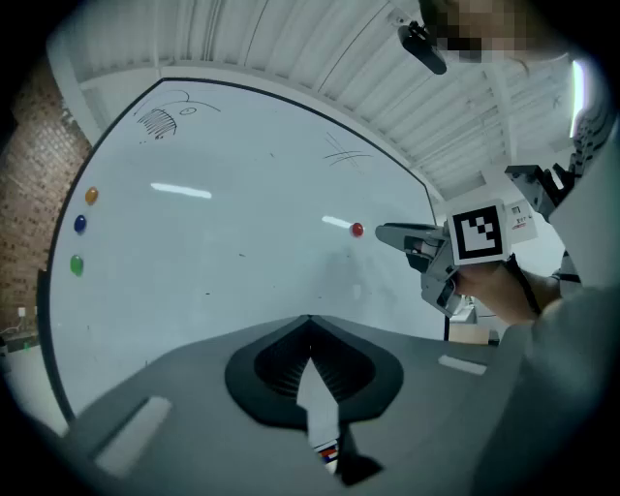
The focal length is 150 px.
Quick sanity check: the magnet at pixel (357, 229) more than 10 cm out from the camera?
Yes
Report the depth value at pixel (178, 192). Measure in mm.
About 174 mm.
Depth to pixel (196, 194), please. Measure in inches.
It's 7.3 in away.
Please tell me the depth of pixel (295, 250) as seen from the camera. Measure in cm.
Around 24.1 cm.
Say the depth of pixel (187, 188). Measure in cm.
Close to 18.1 cm.
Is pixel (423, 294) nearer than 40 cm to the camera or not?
Yes
